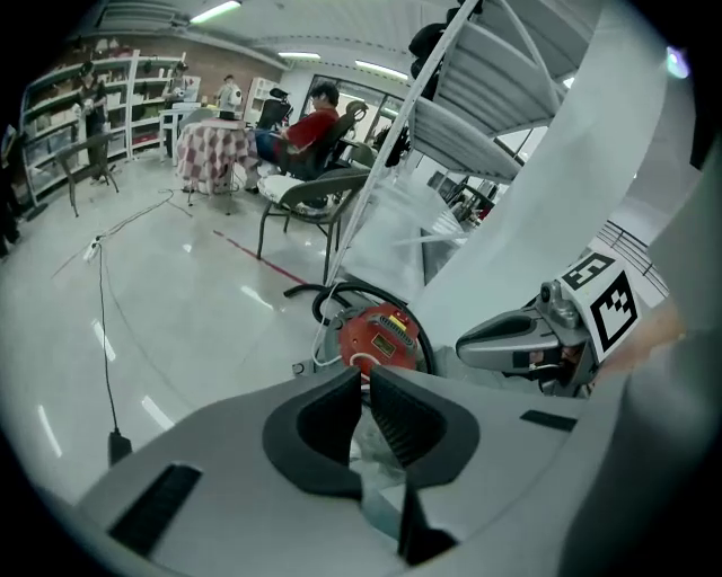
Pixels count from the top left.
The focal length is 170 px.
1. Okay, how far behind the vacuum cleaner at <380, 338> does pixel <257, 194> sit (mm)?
about 1030 mm
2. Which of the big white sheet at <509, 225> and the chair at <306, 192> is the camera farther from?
the chair
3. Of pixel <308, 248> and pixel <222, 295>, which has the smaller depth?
pixel <222, 295>
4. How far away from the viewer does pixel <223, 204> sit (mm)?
about 1135 mm
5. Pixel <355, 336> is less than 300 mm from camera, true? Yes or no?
no
